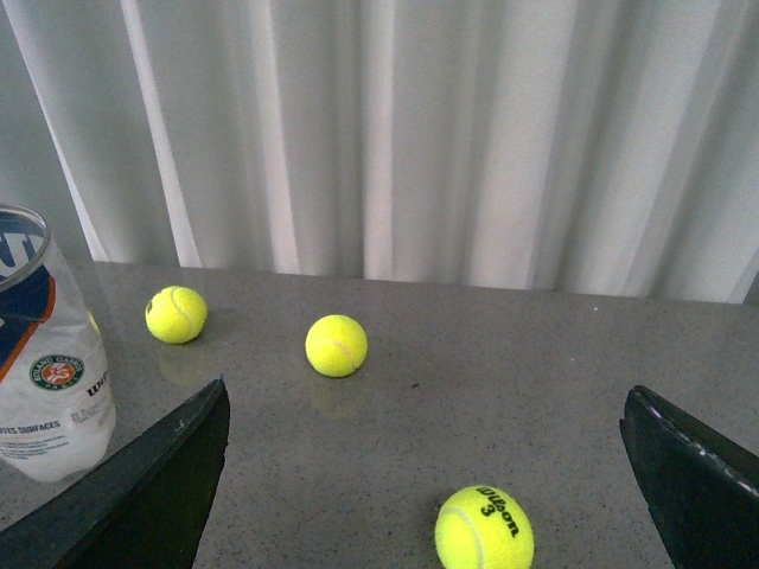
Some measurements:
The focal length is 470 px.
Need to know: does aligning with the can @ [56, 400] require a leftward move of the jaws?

Yes

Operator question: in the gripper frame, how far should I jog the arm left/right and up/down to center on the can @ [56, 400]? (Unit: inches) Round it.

Left 8 in, down 5 in

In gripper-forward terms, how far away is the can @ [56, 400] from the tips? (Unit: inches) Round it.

Approx. 5 in

